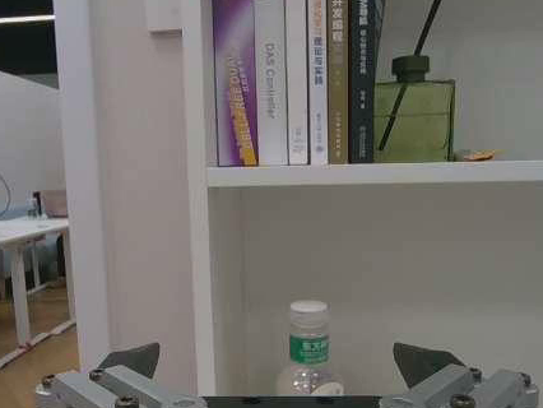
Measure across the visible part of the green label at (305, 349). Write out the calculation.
True size ≈ 3.8 cm
Edges: (289, 349), (328, 349)
Size in the image = 328 − 289 = 39 px
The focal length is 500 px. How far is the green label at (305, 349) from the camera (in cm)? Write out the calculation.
Distance from the camera = focal length × true size / size in the image = 500 × 3.8 / 39 = 48.7 cm
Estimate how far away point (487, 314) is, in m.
0.696
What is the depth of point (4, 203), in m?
4.747
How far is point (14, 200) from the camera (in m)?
5.003
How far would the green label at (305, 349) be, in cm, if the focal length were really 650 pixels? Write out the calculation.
Distance from the camera = focal length × true size / size in the image = 650 × 3.8 / 39 = 63.3 cm
